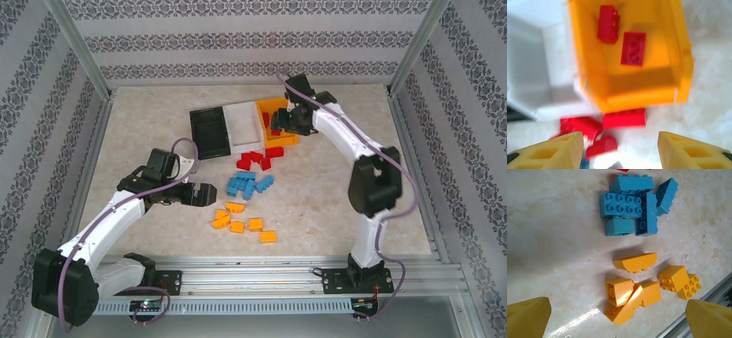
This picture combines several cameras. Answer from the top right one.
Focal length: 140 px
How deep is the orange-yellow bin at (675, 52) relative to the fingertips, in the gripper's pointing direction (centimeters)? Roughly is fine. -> Estimated 9 centimeters.
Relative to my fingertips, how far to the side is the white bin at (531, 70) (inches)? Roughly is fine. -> Just about 6 inches to the left.
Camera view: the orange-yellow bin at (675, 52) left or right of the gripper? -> For the orange-yellow bin at (675, 52), it's right.
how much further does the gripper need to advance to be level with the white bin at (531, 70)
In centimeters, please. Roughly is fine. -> About 15 centimeters, forward only.
